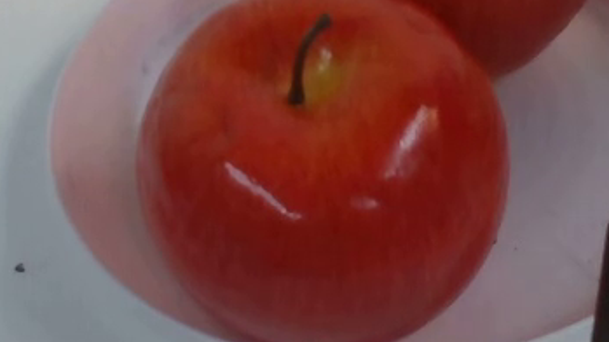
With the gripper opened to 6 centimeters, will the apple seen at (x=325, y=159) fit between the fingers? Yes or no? No
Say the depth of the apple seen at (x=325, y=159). Approx. 20.7 centimeters
